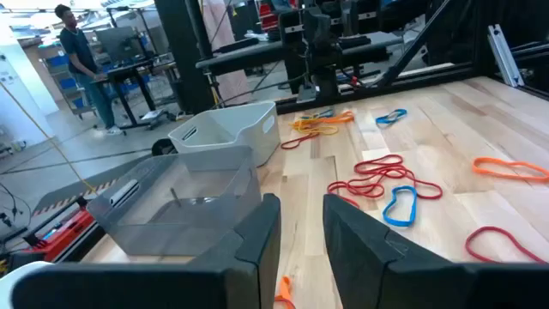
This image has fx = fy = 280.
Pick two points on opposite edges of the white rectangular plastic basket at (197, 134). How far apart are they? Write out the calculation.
Real size ≈ 20.4 cm
Edge pixels: (174, 145), (278, 131)
Apparent size = sqrt((278 - 174)^2 + (145 - 131)^2) = 105 px
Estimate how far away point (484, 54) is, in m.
0.622
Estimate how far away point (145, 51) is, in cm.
429.8
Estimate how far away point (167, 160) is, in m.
0.437
